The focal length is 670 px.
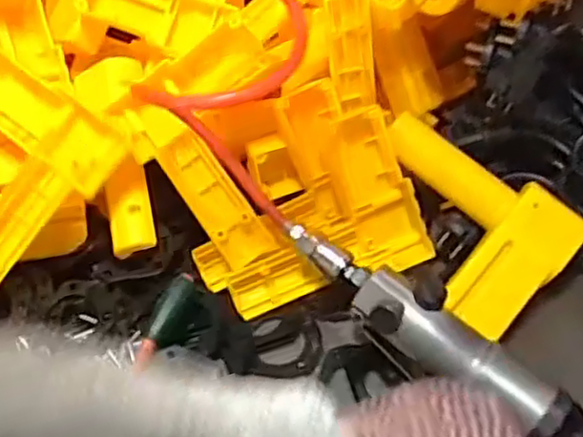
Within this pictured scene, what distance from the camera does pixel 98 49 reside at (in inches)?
19.69

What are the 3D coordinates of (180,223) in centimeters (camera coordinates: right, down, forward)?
(-8.3, 0.4, 49.8)

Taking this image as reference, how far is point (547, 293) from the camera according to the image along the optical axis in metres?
0.465

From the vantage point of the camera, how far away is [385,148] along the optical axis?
1.580ft

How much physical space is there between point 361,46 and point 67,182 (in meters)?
0.230

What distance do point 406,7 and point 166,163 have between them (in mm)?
200

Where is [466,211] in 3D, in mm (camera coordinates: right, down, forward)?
(120, -6, 475)

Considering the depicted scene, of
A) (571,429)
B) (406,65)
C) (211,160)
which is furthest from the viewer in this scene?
(406,65)

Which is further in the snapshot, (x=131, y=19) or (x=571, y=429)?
(x=131, y=19)

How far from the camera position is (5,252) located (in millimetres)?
424

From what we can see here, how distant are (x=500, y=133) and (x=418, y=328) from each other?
0.535ft

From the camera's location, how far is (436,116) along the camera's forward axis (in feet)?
1.865

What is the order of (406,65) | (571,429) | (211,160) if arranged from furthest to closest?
(406,65) > (211,160) > (571,429)

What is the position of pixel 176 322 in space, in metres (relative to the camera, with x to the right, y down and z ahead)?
(-0.075, 0.068, 0.436)

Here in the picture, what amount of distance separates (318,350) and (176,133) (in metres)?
0.174

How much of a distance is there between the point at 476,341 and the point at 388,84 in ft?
0.712

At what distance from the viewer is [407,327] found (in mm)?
408

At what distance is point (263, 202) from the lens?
45.1 centimetres

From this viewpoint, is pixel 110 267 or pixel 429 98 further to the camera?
pixel 429 98

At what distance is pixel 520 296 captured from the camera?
43.6 cm

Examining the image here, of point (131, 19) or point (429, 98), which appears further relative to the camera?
point (429, 98)

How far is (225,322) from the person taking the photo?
43.9 cm

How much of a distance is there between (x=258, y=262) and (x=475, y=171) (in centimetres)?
16.2
